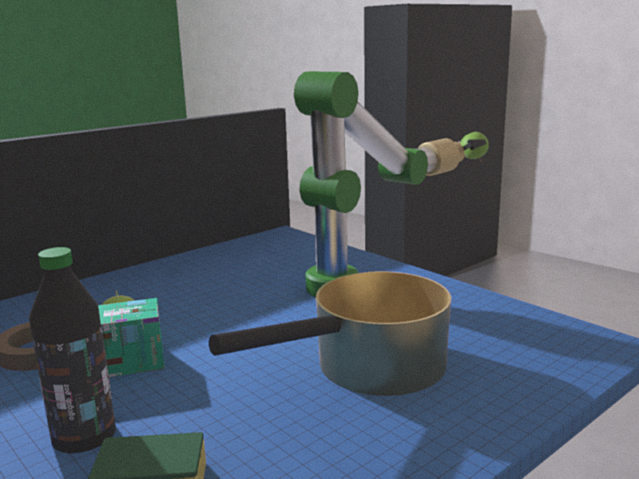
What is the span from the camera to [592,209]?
2.921 metres

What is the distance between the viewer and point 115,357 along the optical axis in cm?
81.5

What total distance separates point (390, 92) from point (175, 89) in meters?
2.649

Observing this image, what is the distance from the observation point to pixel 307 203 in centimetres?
103.3

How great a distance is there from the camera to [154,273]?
118.1 centimetres

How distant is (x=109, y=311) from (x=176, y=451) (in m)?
0.282

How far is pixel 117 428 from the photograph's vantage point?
71.4cm

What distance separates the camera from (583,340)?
88.4 cm

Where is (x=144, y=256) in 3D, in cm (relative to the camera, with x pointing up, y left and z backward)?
(-3.3, 33.7, -123.5)

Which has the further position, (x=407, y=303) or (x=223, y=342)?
(x=407, y=303)

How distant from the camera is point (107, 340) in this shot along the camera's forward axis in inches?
31.73

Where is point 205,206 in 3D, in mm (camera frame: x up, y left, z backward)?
(67, 231, -1302)

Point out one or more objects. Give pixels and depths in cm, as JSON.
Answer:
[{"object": "pot", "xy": [367, 344], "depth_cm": 74.4}]

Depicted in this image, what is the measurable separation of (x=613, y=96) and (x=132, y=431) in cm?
263.9

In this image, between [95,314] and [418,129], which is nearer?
[95,314]

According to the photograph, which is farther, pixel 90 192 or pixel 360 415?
pixel 90 192

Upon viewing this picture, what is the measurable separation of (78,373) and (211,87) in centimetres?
413.1

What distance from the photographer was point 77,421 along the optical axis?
662mm
